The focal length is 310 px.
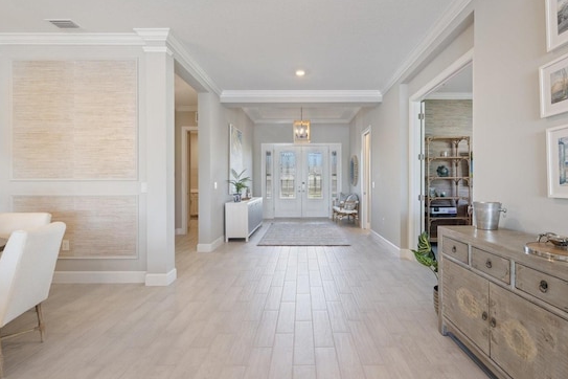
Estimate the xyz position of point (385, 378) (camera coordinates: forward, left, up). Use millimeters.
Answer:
(1807, -606, -1118)

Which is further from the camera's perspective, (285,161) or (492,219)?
(285,161)

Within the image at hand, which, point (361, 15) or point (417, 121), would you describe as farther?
point (417, 121)

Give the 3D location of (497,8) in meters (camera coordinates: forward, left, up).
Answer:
(2.17, -1.59, 1.35)

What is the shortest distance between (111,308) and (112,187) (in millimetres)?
1329

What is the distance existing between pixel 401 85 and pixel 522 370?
159 inches

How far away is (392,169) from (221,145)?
311 centimetres

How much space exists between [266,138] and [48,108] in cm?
608

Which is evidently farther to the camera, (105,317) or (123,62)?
(123,62)

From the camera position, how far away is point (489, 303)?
1.70 m

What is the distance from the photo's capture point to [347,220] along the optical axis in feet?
27.9

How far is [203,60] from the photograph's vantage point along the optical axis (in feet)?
13.7

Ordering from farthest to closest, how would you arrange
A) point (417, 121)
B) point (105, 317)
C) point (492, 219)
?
point (417, 121) > point (105, 317) > point (492, 219)

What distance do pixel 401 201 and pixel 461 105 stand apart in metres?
2.76

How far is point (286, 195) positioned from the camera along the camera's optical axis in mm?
9319

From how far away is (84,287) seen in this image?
354cm

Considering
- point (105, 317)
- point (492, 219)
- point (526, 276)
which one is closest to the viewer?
point (526, 276)

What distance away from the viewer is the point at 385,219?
5398 mm

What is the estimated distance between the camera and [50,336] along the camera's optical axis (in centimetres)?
245

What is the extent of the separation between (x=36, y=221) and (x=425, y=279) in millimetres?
3985

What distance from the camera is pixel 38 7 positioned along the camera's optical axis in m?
3.01

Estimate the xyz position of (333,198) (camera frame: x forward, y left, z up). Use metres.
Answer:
(9.21, -1.51, -0.26)

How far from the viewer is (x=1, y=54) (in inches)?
142
